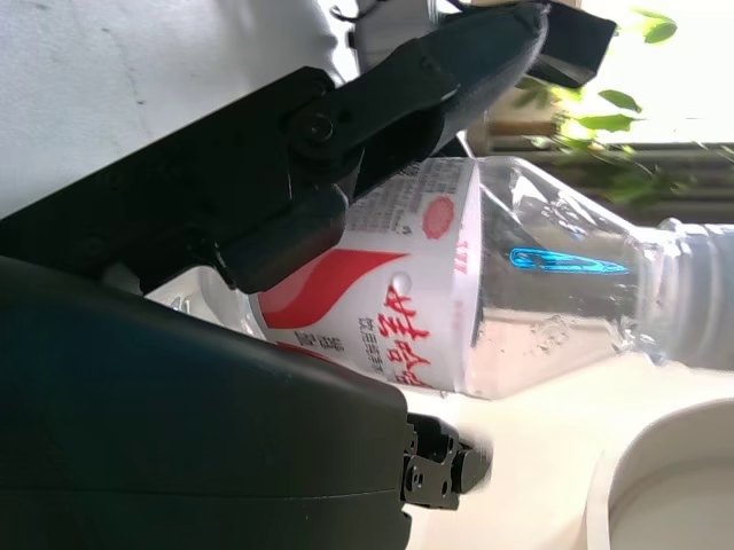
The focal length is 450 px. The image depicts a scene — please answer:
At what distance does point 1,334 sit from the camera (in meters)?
0.045

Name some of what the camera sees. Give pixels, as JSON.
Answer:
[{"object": "bottle", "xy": [493, 298]}]
